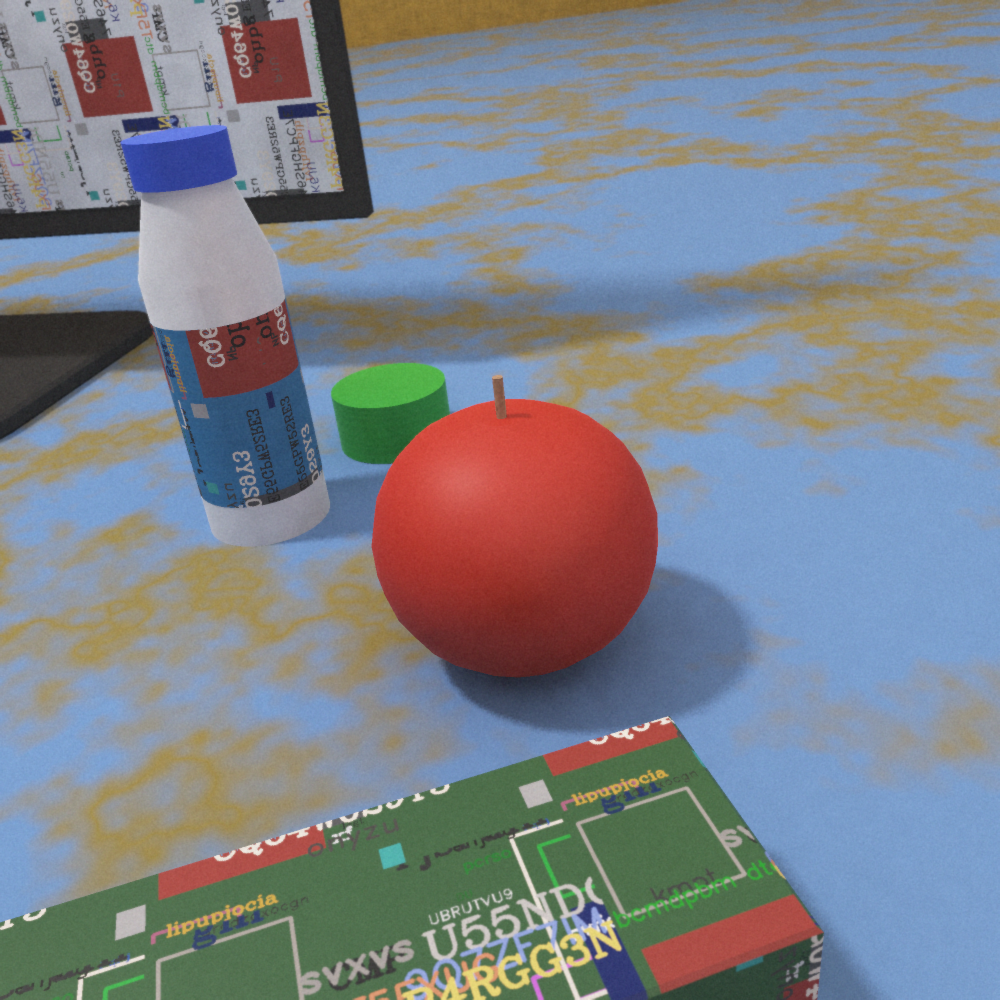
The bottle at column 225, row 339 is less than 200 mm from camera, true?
Nope.

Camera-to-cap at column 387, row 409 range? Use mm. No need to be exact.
349 mm.

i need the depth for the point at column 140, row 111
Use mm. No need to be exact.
398 mm.

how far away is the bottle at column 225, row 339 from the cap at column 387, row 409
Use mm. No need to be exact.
80 mm.

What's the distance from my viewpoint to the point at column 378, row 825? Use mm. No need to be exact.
159 mm.

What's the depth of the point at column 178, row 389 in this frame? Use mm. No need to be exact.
294 mm.

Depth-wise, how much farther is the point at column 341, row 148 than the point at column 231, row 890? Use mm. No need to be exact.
239 mm.

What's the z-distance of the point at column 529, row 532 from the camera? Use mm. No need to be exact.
206 mm.

